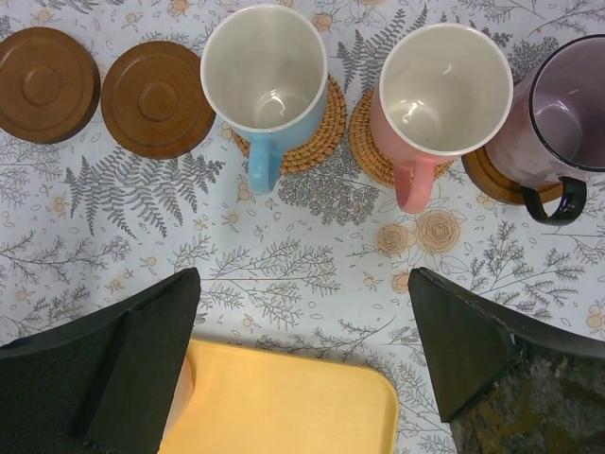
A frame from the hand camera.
camera to the spot at pixel 382,281 distance pls
Report lengths in metres. Roughly is fine. Format: JSON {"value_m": 0.33}
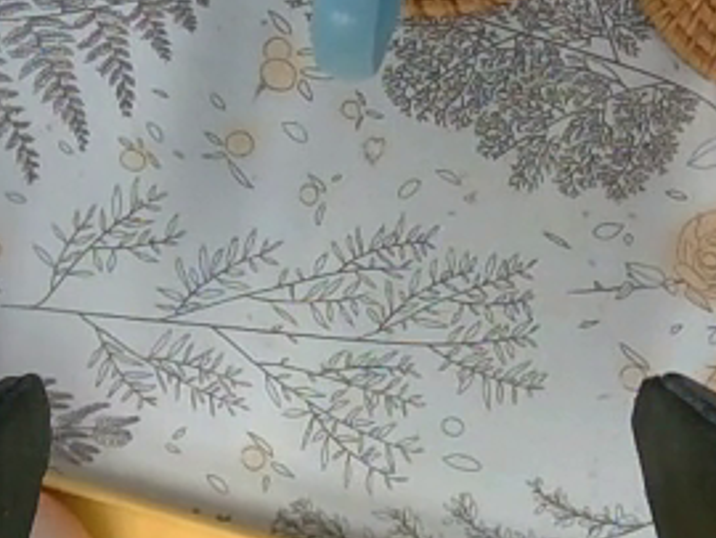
camera to the spot at pixel 677,319 distance pls
Report lengths in metres. Roughly is fine. Format: JSON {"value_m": 0.30}
